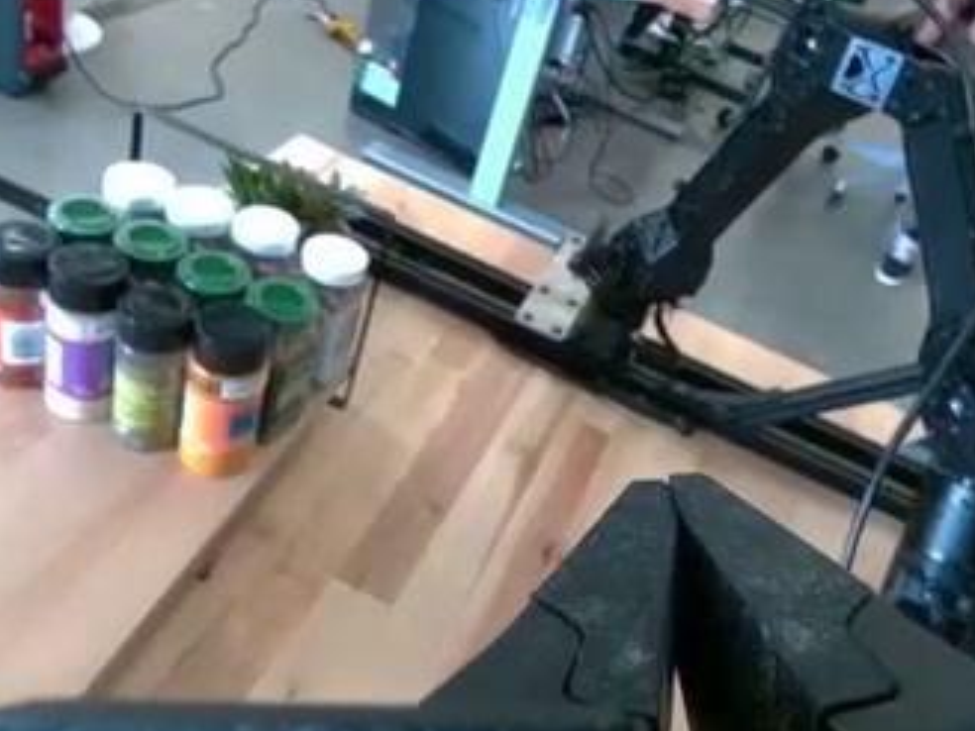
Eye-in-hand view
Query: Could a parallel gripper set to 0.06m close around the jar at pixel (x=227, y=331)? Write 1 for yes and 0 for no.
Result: 1
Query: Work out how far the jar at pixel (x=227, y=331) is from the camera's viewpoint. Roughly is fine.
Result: about 0.57m
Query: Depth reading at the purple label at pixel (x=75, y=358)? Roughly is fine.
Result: about 0.59m
